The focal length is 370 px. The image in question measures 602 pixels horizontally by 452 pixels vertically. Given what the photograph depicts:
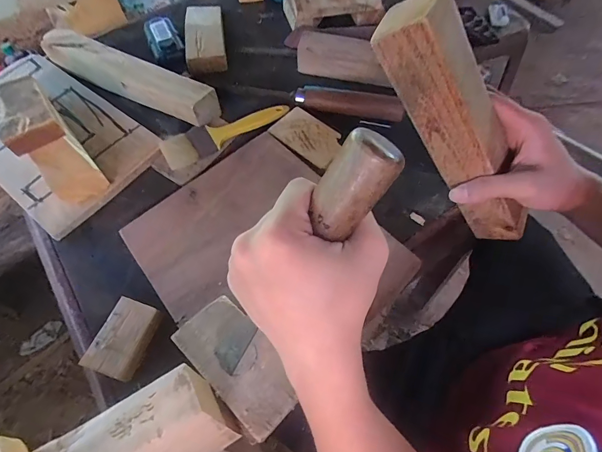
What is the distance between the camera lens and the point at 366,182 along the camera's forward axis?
18.4 cm

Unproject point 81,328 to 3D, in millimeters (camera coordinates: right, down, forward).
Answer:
(-230, 108, 384)

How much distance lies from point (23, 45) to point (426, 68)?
0.82m

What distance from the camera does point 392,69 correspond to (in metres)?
0.27

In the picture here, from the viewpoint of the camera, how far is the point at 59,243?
0.43 metres

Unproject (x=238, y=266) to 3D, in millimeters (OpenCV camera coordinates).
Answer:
(-35, 23, 204)

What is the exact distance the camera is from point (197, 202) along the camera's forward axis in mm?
424

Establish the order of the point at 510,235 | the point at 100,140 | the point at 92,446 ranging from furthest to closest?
the point at 100,140
the point at 510,235
the point at 92,446

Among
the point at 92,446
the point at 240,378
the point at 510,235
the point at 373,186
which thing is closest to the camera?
the point at 373,186

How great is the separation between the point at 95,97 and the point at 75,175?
0.566 ft

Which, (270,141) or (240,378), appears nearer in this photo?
(240,378)

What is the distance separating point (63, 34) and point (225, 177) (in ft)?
1.15

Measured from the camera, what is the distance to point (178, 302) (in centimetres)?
36.5

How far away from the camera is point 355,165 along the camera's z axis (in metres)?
0.18

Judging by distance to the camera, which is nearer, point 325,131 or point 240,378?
point 240,378

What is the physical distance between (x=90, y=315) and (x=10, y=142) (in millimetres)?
214

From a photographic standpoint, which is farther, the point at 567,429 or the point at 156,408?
the point at 156,408

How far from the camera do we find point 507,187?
0.31 metres

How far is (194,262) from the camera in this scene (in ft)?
1.27

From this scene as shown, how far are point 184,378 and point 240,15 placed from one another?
589 mm

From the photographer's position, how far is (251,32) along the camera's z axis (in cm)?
60.5

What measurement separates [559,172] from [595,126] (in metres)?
1.67

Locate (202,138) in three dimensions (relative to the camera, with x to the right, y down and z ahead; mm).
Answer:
(-127, -113, 474)
